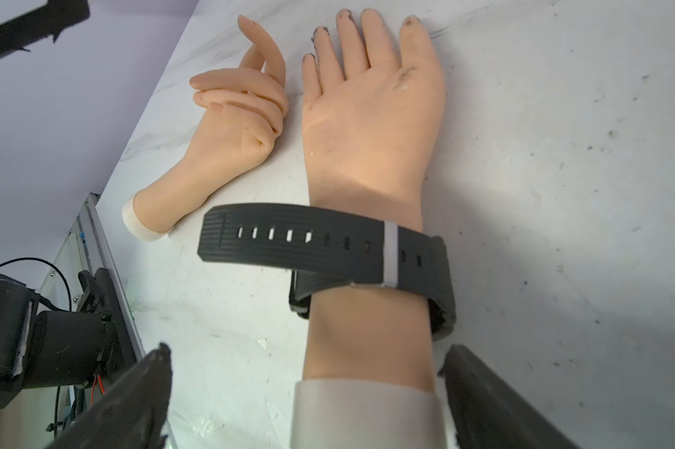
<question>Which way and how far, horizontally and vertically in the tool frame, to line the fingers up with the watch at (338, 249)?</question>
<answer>1.1 centimetres to the right and 2.2 centimetres up.</answer>
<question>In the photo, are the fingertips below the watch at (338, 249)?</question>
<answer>Yes.</answer>
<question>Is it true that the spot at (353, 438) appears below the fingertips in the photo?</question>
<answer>Yes.</answer>
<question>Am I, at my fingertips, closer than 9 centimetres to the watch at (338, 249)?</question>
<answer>Yes.</answer>
